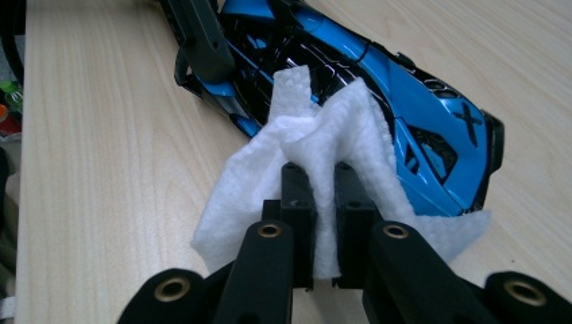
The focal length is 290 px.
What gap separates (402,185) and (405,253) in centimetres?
4.3

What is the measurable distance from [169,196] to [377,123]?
0.100 metres

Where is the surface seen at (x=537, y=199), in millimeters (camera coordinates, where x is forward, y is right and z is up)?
(138, 120, -18)

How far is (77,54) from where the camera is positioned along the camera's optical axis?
199 millimetres

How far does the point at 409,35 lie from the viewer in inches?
8.23

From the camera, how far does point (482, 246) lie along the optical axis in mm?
126

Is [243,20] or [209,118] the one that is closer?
[243,20]

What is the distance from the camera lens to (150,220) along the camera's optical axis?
13.3 cm

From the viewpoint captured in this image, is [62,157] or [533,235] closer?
[533,235]

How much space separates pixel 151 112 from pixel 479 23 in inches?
9.42

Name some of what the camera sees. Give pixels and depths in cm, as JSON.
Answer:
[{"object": "white wipe", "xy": [337, 128], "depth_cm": 9.2}]

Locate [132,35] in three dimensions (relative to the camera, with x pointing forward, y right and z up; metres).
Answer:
(0.210, -0.110, 0.091)

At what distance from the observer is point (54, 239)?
0.128 metres

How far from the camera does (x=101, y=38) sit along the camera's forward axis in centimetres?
20.9

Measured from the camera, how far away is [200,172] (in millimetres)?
147

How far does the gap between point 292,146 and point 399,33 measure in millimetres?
170

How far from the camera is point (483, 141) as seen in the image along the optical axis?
10.5cm

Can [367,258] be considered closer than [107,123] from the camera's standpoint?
Yes
